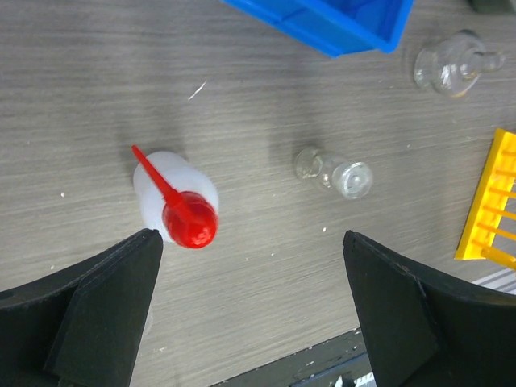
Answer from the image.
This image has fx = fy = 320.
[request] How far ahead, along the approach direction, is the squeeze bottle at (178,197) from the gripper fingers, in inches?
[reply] That'd be 1.5 in.
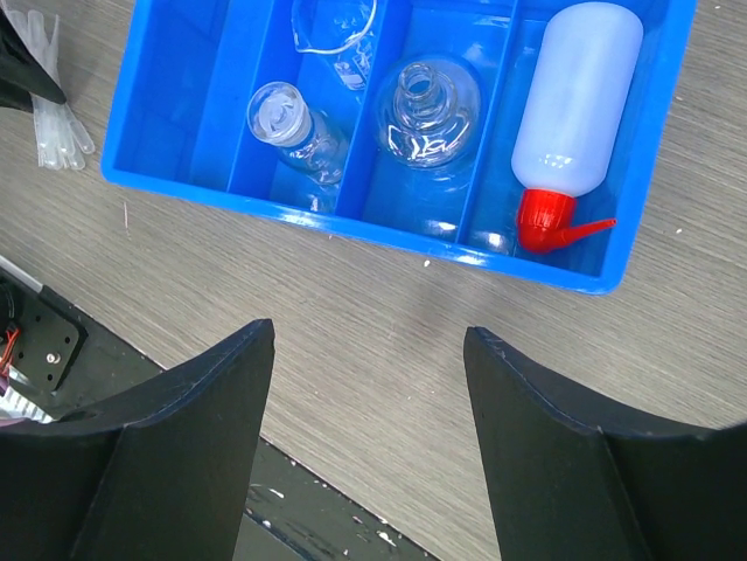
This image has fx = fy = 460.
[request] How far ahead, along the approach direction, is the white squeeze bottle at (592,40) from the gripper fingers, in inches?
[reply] That'd be 7.9 in.
